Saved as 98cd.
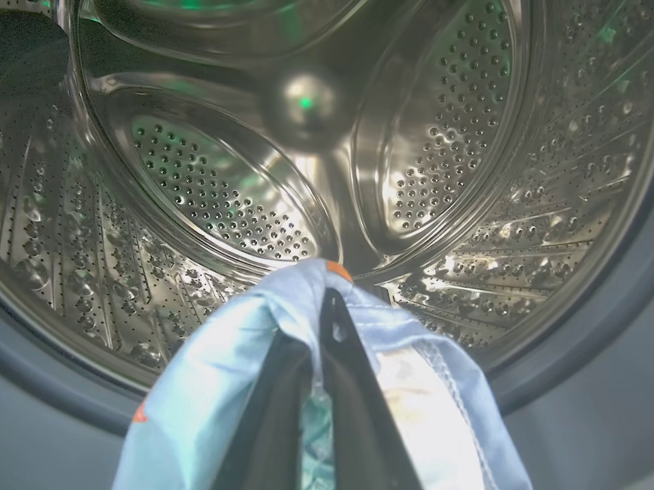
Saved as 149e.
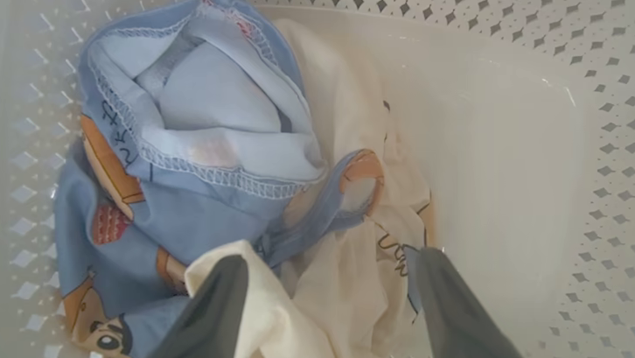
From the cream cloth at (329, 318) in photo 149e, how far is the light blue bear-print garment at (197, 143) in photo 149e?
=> 0.080 m
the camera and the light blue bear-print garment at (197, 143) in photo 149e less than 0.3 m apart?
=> yes
